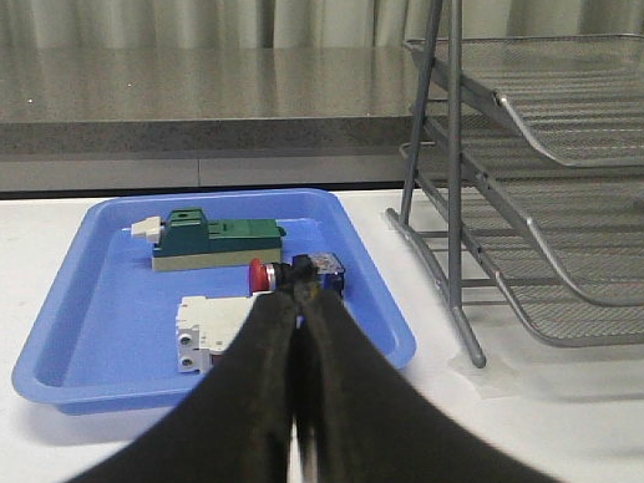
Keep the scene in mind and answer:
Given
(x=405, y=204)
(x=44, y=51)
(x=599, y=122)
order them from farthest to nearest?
1. (x=44, y=51)
2. (x=405, y=204)
3. (x=599, y=122)

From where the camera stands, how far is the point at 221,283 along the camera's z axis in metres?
0.55

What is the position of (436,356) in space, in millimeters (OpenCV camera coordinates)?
(84, 84, 466)

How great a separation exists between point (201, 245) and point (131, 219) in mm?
126

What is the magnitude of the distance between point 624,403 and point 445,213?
192 millimetres

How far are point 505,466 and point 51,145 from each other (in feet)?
2.39

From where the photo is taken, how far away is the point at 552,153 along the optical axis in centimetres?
37.8

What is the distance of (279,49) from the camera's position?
1208 mm

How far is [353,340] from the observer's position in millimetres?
99

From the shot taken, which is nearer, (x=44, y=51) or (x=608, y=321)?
(x=608, y=321)

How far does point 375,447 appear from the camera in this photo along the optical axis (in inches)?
2.78

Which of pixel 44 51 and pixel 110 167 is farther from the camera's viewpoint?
pixel 44 51

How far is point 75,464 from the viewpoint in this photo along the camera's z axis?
365 millimetres

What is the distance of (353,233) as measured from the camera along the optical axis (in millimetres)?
582

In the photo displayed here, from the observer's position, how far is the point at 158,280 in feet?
1.81

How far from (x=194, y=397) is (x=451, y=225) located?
416 millimetres

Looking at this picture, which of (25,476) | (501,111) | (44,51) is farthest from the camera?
(44,51)

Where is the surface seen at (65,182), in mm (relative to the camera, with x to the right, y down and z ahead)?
(-311, -71, 727)

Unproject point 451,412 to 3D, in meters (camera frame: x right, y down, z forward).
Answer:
(0.083, 0.110, 0.412)

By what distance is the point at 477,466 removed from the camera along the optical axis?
0.07 metres

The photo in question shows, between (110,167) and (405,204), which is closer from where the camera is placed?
(405,204)

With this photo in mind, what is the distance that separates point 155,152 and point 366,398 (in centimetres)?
68.2

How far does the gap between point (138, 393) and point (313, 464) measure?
31.1 centimetres
